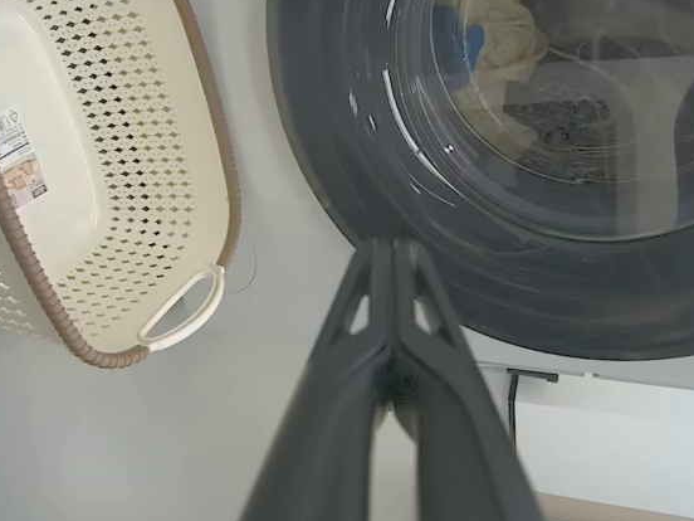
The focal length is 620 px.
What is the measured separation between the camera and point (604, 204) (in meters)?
0.477

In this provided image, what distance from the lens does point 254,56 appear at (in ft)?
1.657

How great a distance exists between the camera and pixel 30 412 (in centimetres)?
60.9

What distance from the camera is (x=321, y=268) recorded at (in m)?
0.595

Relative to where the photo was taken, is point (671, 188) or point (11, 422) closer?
point (671, 188)

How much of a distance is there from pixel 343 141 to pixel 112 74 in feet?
0.730

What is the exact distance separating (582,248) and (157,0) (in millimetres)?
403

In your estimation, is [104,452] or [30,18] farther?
[104,452]

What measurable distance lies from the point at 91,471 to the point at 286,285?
0.291 metres

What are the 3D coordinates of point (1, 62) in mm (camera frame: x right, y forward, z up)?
(-302, 530, 173)

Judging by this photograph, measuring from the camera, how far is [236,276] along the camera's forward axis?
638mm

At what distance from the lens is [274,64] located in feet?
1.525

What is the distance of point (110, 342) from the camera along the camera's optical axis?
1.660 feet

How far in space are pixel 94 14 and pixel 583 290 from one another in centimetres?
45.8

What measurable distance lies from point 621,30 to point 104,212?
0.486 meters

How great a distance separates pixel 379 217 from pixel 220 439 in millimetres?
544

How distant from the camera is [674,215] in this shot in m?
0.466

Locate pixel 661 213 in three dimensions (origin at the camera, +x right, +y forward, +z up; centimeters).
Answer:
(24.5, 46.3, 3.6)

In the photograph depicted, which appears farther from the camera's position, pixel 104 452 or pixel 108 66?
pixel 104 452

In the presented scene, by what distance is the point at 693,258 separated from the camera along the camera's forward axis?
0.444 meters

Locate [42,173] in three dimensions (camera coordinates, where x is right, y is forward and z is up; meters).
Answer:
(-0.284, 0.582, 0.082)
